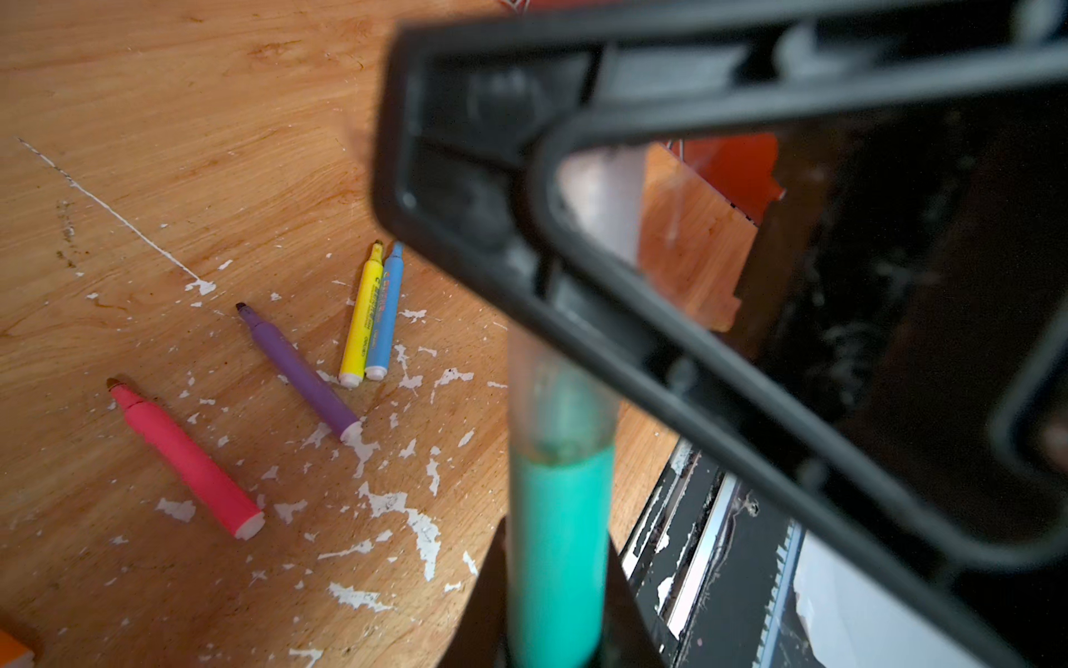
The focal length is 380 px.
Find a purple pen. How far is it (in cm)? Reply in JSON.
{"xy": [301, 373], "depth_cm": 25.2}
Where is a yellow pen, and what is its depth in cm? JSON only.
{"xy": [360, 320], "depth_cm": 28.2}
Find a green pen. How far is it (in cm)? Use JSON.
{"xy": [558, 550], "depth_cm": 5.1}
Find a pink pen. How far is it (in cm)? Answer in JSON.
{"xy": [185, 460], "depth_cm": 21.4}
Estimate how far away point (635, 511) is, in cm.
29.6
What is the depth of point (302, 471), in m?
0.24
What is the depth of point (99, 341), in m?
0.24
